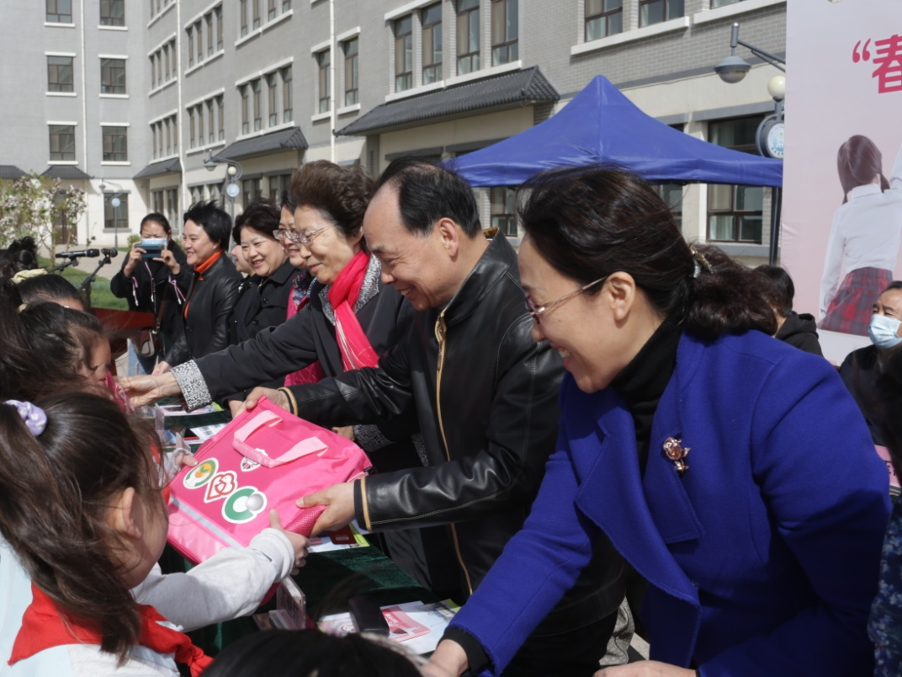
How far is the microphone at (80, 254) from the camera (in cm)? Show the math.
Opposite edges: (55, 255), (100, 252)
Actual span parallel to the image plane ≈ 31.4 cm
Span in the image = √((100 - 55)² + (255 - 252)²) = 45 px
Focal length ≈ 920 px
Depth = focal length × actual span / span in the image = 920 × 31.4 / 45 = 642.0 cm
